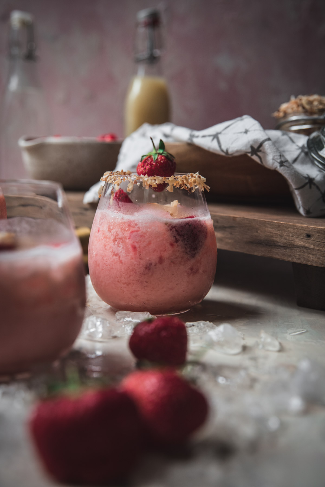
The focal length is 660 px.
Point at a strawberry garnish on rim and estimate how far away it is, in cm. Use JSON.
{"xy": [157, 164], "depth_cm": 45.4}
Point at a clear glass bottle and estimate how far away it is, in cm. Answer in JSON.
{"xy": [147, 76], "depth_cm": 81.8}
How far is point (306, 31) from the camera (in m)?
0.775
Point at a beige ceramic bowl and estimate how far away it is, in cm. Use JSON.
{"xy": [68, 159], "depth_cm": 69.3}
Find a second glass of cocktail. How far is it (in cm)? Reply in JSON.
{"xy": [152, 243], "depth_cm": 44.8}
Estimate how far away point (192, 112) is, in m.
0.905
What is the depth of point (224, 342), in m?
0.417
